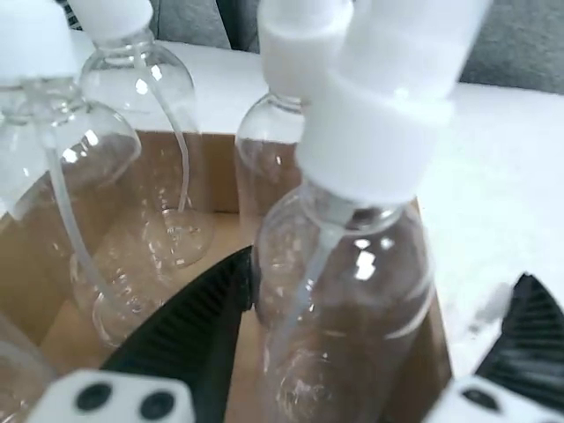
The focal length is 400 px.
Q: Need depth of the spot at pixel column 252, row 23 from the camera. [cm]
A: Estimated at 34.2 cm.
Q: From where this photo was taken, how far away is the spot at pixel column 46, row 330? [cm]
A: Its depth is about 18.2 cm.
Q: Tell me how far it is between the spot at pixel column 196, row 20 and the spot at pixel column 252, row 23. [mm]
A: About 51 mm apart.
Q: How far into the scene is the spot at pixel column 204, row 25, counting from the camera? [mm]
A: Roughly 351 mm from the viewpoint.
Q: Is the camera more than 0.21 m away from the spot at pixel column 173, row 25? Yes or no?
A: Yes.
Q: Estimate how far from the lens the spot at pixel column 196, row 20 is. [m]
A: It's 0.350 m away.
